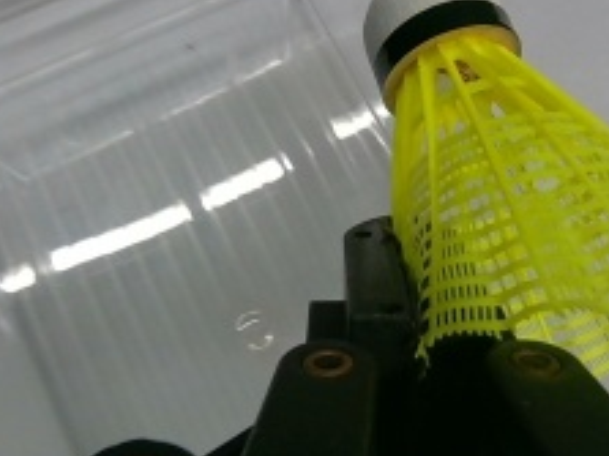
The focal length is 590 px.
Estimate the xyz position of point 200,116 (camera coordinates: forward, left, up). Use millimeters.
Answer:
(231, 39, 43)

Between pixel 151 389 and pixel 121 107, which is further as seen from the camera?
pixel 121 107

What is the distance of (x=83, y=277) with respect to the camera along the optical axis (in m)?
0.219

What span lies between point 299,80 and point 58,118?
0.303 feet

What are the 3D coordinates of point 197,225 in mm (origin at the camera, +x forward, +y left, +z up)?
(222, 39, 1)

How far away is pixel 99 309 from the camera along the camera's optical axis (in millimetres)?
216

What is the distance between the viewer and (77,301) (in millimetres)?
217

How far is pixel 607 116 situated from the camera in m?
0.228

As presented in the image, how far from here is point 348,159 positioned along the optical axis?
0.742ft

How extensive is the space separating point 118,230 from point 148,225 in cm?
1.1

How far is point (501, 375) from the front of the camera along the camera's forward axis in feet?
0.233

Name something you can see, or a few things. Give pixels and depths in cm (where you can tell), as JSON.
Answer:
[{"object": "tray", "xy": [36, 195], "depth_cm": 22.6}, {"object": "birdie", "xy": [525, 230]}]

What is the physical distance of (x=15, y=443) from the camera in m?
0.207

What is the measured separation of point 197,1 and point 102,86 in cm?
5.0

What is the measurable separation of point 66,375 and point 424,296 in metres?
0.166

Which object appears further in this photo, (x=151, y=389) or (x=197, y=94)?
(x=197, y=94)

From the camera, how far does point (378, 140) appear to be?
0.228 meters

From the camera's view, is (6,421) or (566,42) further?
(566,42)
